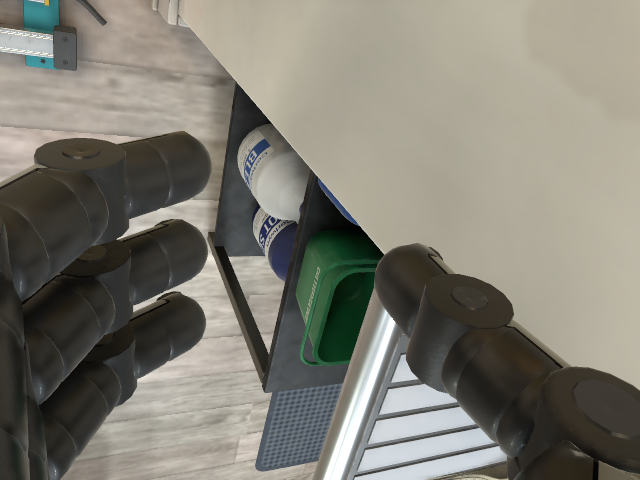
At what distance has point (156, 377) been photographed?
155.6 centimetres

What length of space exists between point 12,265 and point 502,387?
0.085 m

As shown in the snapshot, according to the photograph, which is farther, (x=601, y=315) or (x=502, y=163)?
(x=502, y=163)

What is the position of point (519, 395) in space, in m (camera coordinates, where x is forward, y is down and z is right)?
(0.095, 0.028, 0.036)

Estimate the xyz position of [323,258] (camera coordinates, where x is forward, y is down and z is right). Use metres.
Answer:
(0.747, 0.026, 0.005)

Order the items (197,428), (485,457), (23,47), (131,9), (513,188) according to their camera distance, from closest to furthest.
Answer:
(513,188)
(485,457)
(23,47)
(131,9)
(197,428)

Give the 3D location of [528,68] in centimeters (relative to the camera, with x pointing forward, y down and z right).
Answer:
(21.0, -6.9, 8.4)

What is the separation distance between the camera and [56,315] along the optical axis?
9.5 cm

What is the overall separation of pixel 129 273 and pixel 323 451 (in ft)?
1.355

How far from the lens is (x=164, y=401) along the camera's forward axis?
161.8cm

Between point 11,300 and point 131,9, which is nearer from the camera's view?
point 11,300

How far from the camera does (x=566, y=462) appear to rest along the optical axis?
78 mm

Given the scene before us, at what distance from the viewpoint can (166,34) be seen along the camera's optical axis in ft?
3.560

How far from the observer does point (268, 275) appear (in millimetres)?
1511

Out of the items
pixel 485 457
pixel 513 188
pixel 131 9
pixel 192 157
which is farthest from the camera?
pixel 131 9

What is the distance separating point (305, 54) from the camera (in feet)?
1.362

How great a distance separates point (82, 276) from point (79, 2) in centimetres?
107.9

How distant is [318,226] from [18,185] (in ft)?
2.370

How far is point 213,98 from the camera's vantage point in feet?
3.901

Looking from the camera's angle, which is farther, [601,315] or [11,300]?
[601,315]

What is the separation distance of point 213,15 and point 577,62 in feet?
1.986

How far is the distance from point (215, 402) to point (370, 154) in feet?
5.059

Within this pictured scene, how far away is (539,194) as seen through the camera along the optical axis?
0.205 meters
